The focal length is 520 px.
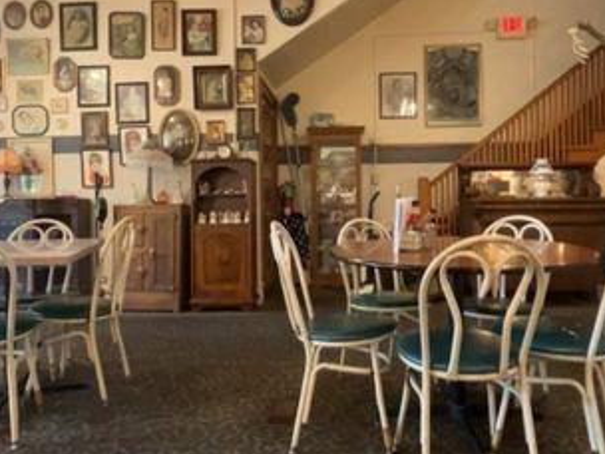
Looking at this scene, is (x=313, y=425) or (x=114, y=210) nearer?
(x=313, y=425)

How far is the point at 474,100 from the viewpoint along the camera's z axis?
662 centimetres

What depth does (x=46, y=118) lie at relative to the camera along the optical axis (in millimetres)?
5560

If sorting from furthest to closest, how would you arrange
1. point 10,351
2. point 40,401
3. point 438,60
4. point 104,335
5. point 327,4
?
1. point 438,60
2. point 327,4
3. point 104,335
4. point 40,401
5. point 10,351

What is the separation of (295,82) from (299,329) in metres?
5.04

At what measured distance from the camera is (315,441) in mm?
2435

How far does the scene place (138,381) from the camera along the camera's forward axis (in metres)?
3.28

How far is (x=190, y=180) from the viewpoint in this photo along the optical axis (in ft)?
17.9

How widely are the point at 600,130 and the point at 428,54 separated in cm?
230

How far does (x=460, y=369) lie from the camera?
186 cm

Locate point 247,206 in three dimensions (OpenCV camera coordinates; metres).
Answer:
(-0.55, -0.22, 5.27)

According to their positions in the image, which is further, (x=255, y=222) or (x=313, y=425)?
(x=255, y=222)

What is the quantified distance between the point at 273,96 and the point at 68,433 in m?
4.60

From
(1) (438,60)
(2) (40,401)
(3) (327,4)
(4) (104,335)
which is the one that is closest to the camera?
(2) (40,401)

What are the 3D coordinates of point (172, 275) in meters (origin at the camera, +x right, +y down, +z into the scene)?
(-1.28, 0.47, 5.19)

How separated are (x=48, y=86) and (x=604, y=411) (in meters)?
5.68

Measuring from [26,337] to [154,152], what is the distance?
9.18 ft

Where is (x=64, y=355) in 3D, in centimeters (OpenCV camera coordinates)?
(-154, 83, 348)

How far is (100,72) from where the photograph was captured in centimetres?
546

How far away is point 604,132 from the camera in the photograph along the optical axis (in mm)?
5719

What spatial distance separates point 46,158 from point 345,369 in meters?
4.60

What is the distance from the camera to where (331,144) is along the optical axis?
6301mm
